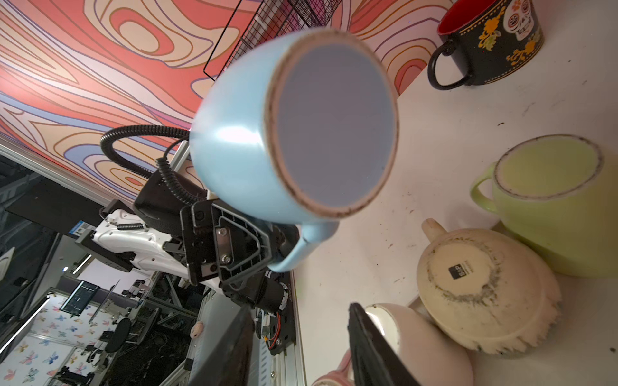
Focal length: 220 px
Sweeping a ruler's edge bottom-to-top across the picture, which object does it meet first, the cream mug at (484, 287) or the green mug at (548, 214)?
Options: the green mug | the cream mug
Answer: the cream mug
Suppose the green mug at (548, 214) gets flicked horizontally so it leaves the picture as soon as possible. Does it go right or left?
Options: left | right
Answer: right
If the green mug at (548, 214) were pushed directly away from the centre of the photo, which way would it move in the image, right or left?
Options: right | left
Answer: right
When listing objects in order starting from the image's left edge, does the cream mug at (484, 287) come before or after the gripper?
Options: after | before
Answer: after
